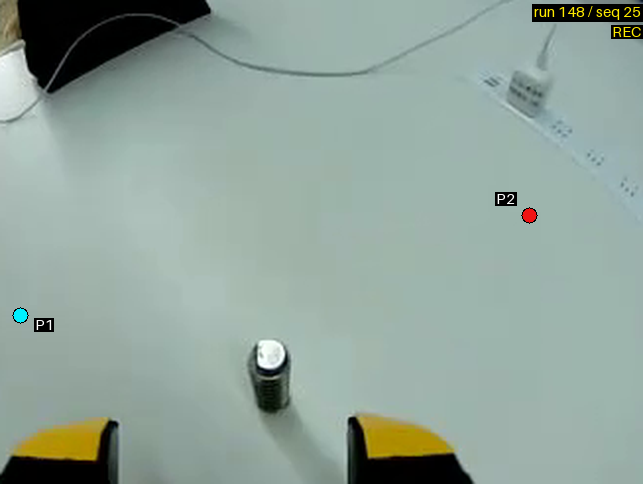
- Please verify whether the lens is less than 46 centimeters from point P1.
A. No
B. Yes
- B
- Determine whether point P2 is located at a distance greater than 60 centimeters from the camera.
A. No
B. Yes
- A
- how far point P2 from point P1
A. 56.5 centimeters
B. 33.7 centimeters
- B
